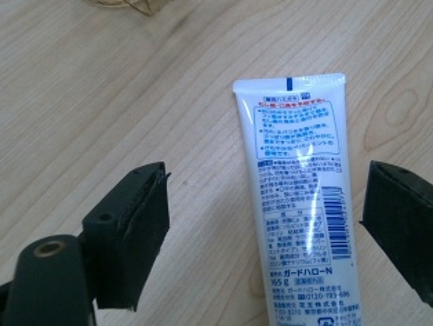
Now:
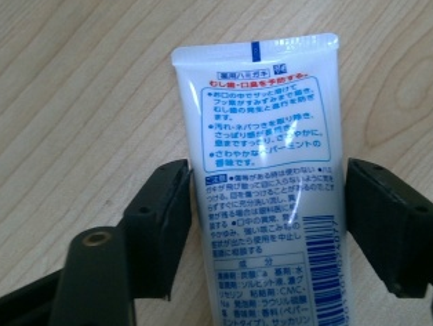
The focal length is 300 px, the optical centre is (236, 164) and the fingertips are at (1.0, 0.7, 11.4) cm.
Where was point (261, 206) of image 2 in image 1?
[294, 179]
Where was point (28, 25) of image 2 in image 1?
[136, 64]
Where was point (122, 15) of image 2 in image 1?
[198, 58]
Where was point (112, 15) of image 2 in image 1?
[191, 58]
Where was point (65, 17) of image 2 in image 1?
[160, 59]
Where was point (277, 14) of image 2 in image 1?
[303, 60]
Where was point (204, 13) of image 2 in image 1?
[254, 58]
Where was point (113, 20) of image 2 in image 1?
[192, 61]
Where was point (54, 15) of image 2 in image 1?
[153, 58]
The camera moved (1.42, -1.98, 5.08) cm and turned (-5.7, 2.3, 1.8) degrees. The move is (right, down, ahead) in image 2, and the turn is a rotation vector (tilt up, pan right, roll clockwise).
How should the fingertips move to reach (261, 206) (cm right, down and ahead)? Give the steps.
Match in image 1: (294, 179)
Lens distortion: small
Without the rotation = (294, 179) rotated by (5.7, -2.3, -1.8) degrees = (282, 148)
Disparity in y = 148 − 206 = -58 px
Pixels from centre = 148 − 164 = -16 px
Depth = (focal length × move down − pixels from centre × move ahead) / disparity = (300 × (-1.98) − (-16) × 5.08) / (-58) = (-594 − (-81.28)) / (-58) = -512.72 / (-58) = 8.8 cm
Right of the camera = (x − centre x) × depth / focal length = (261 − 236) × 8.8 / 300 = 0.7 cm
Down from the camera = (y − centre y) × depth / focal length = (206 − 164) × 8.8 / 300 = 1.2 cm
From the fingertips = (right, down, depth) − fingertips = (0.7, 1.2, 8.8) − (1.0, 0.7, 11.4) = (-0.3, 0.5, -2.6) cm
Between the fingers? maybe
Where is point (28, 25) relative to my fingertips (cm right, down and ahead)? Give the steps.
Match in image 1: (136, 64)
Lens distortion: small
Without the rotation = (136, 64) rotated by (5.7, -2.3, -1.8) degrees = (114, 31)
Disparity in x = 114 − 28 = 86 px
Pixels from centre = 114 − 236 = -122 px
Depth = (focal length × move right − pixels from centre × move ahead) / disparity = (300 × 1.42 − (-122) × 5.08) / 86 = (426 − (-619.76)) / 86 = 1045.76 / 86 = 12.2 cm
Right of the camera = (x − centre x) × depth / focal length = (28 − 236) × 12.2 / 300 = -8.5 cm
Down from the camera = (y − centre y) × depth / focal length = (25 − 164) × 12.2 / 300 = -5.7 cm
From the fingertips = (right, down, depth) − fingertips = (-8.5, -5.7, 12.2) − (1.0, 0.7, 11.4) = (-9.5, -6.4, 0.8) cm
Between the fingers? no
